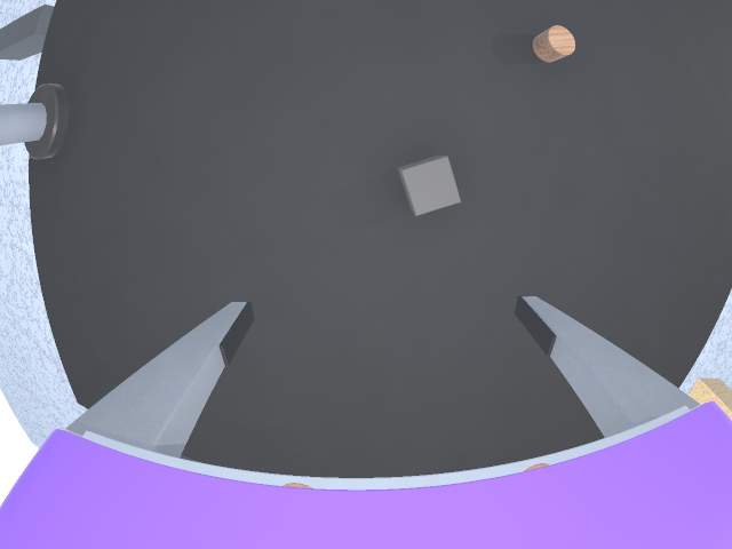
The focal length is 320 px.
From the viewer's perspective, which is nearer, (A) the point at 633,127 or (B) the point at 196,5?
(B) the point at 196,5

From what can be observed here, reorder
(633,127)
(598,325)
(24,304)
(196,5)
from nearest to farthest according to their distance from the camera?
(196,5) < (633,127) < (598,325) < (24,304)

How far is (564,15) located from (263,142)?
28.7 cm

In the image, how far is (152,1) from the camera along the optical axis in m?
0.171

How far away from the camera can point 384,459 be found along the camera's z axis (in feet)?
1.189

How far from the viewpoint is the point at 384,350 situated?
0.296 metres

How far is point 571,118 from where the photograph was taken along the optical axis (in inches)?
8.24

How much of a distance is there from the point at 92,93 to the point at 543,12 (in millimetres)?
436

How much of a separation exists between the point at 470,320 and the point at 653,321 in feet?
0.867

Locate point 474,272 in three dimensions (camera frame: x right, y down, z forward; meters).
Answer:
(0.093, -0.001, 0.265)

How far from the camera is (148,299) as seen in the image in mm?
286

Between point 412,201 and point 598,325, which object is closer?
point 412,201

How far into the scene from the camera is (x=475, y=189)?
23.8cm

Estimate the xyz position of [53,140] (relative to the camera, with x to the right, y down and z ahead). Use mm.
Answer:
(-338, -145, 202)

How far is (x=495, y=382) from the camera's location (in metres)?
0.310

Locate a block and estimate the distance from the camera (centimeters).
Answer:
(429, 184), 20.6 centimeters

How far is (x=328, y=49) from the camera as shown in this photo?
200 mm

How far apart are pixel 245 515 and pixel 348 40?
26.7cm

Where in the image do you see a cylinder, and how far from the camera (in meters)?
(554, 44), 0.165 meters
